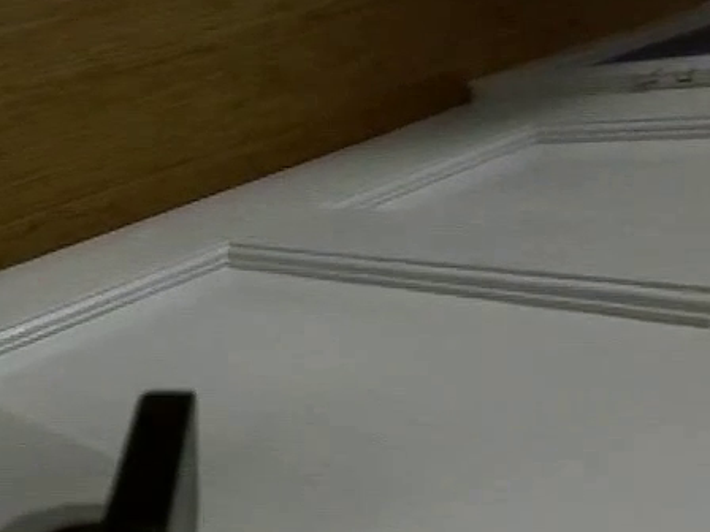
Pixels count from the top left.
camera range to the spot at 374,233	0.903 metres
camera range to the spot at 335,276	0.861 metres
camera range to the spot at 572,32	1.580 metres
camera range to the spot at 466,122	1.323 metres
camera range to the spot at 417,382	0.625 metres
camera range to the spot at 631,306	0.647 metres
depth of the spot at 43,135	1.135 metres
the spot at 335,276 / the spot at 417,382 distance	0.247 metres
